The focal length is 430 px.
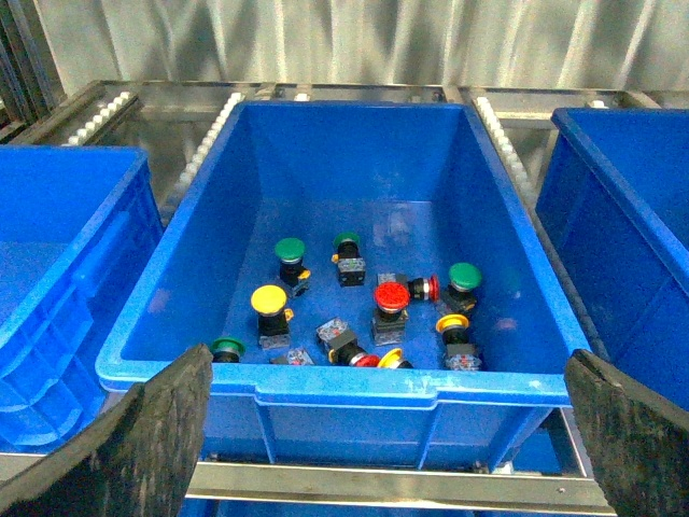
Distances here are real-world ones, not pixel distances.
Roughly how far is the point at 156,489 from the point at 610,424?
87 millimetres

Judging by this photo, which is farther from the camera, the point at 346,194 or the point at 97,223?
the point at 346,194

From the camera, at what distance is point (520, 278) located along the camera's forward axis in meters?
0.403

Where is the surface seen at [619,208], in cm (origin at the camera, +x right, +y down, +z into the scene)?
(30.8, -6.3, 47.5)

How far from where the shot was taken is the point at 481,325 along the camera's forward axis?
496 millimetres

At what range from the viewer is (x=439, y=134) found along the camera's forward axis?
26.80 inches

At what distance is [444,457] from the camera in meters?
0.400

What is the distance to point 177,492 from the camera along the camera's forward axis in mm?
84

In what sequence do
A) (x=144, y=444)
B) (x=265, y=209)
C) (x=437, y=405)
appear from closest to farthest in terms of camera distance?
(x=144, y=444) < (x=437, y=405) < (x=265, y=209)

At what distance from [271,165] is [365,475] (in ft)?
1.674

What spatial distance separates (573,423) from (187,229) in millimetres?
398

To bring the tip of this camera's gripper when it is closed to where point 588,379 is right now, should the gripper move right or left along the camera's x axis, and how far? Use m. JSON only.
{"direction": "right", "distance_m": 0.043}

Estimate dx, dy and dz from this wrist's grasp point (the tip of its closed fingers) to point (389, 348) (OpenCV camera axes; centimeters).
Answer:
(4.5, 7.7, 40.4)

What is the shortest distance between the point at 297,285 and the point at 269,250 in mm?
110

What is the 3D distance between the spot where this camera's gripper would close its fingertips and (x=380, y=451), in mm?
326

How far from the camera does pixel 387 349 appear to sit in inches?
19.84

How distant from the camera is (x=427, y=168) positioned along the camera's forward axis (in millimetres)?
717

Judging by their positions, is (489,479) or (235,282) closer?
(489,479)

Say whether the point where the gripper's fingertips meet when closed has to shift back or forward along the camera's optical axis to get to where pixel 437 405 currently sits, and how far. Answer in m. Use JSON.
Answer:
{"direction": "forward", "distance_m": 0.209}

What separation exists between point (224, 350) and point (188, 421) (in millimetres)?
379

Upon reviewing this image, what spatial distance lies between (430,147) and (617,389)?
25.69 inches

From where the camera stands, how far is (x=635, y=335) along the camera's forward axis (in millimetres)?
437

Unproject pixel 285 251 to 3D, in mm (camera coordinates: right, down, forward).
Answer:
(-76, -17, 567)

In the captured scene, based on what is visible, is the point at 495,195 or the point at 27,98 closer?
the point at 495,195

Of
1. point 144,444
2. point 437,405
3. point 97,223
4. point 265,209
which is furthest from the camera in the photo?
point 265,209

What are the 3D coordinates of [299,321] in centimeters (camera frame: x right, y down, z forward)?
(-5.5, 7.1, 53.9)

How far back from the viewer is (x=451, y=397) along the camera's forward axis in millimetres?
293
